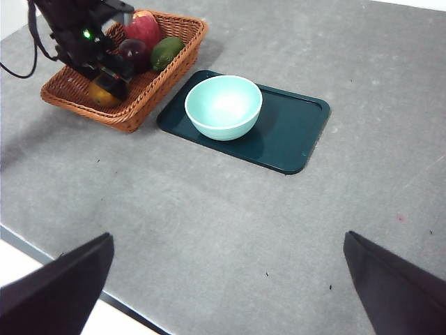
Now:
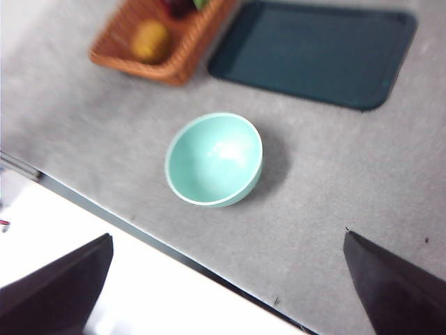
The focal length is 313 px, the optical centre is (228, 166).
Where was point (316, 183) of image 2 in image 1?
[244, 232]
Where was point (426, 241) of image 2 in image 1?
[330, 287]
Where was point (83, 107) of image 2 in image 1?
[23, 140]
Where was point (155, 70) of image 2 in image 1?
[106, 114]
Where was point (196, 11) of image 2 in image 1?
[153, 71]
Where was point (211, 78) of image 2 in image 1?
[159, 130]
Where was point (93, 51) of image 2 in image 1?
[46, 89]
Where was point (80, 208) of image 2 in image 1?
[2, 242]
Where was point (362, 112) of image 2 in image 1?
[285, 174]
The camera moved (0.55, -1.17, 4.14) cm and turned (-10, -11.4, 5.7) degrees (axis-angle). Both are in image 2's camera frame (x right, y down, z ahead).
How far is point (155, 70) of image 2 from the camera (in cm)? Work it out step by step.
Match in image 1: (106, 114)
Lens distortion: small
Corrected for the turn = (106, 114) rotated by (10, 11.4, -5.7) degrees = (163, 70)
Parallax in x = 163 − 155 = 8 px, too small to triangulate
Depth ≈ 45.2 cm
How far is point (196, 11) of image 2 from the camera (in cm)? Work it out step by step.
Match in image 1: (153, 71)
Lens distortion: small
Corrected for the turn = (153, 71) rotated by (10, 11.4, -5.7) degrees = (202, 17)
Parallax in x = 202 − 196 = 6 px, too small to triangulate
Depth ≈ 55.5 cm
